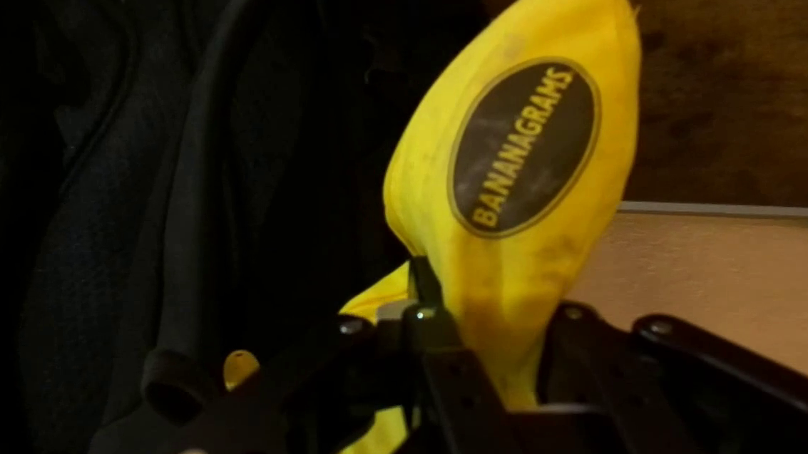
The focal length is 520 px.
Operator: Would you mind estimating how wide the dark label is? Roughly is fine. Answer in a sentence.
Robot: The dark label has a width of 1 inch.
